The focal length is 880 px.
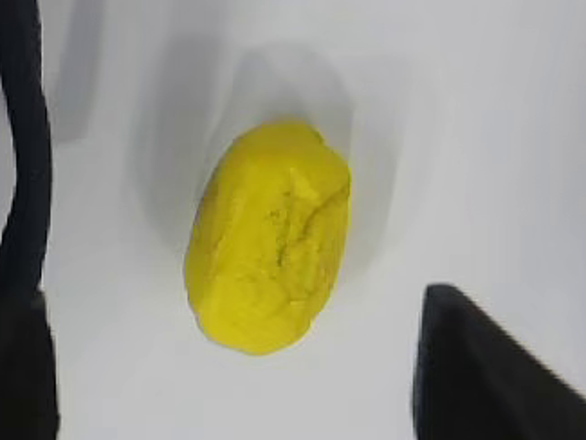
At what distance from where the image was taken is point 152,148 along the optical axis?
293 millimetres

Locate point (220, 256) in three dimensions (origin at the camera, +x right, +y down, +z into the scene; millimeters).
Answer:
(-21, 11, 259)

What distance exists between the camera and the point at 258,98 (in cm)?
28.8

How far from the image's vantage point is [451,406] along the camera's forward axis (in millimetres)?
104

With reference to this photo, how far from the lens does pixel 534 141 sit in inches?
11.18

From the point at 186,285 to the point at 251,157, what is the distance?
4.5 cm

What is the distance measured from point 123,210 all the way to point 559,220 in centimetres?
14.2

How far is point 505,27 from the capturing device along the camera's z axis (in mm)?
278

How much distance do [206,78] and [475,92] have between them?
0.086 meters

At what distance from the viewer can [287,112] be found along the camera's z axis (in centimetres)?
28.8

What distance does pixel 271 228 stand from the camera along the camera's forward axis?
0.834 feet

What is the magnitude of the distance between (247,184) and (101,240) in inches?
2.72

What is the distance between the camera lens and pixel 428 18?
279 mm

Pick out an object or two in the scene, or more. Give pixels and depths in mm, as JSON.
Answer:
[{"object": "lemon", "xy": [269, 237], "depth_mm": 255}]

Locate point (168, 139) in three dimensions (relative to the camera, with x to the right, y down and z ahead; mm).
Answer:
(-41, -27, 292)
